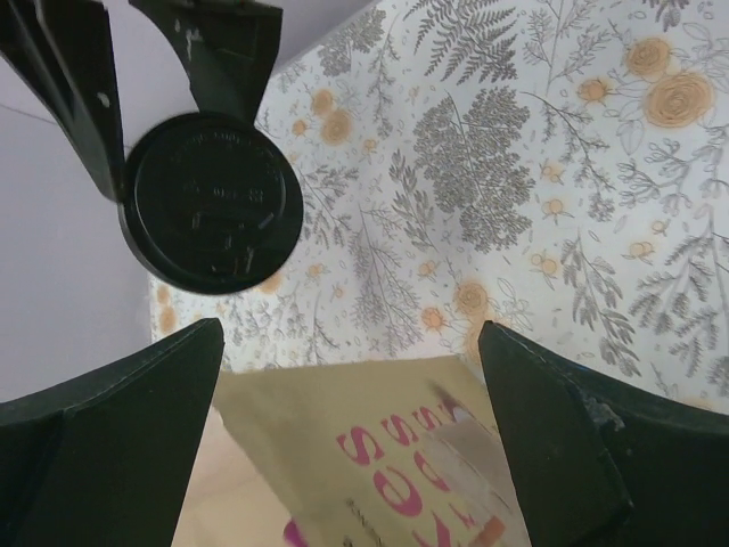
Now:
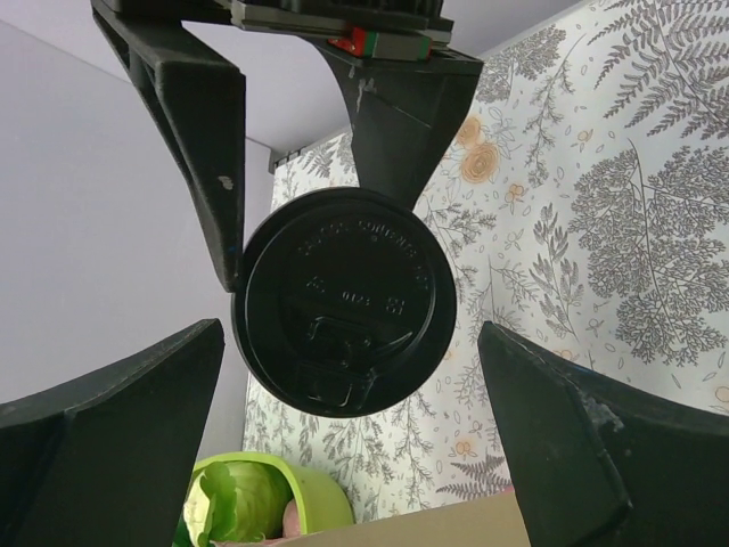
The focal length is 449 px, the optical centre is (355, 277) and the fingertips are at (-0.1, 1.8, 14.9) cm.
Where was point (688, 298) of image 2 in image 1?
[503, 198]
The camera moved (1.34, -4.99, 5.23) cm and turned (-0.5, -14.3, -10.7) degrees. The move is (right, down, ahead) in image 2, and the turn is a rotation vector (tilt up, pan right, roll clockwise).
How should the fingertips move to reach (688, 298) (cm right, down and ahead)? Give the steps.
Same point in image 1: (503, 198)
Lens distortion: small
Without the rotation = (503, 198) rotated by (0.5, 14.3, 10.7) degrees = (656, 227)
Parallax in y = 227 - 298 = -71 px
Pixels from centre = 227 - 277 = -50 px
Depth = (focal length * move down - pixels from centre * move ahead) / parallax = (449 * (-4.99) - (-50) * 5.23) / (-71) = (-2240.51 - (-261.5)) / (-71) = -1979.01 / (-71) = 27.9 cm
Right of the camera: about 21.0 cm
Down from the camera: about 1.3 cm
Offset = (right, down, depth) - fingertips = (21.0, 1.3, 27.9) - (-0.1, 1.8, 14.9) = (21.1, -0.5, 13.0) cm
Between the fingers? no
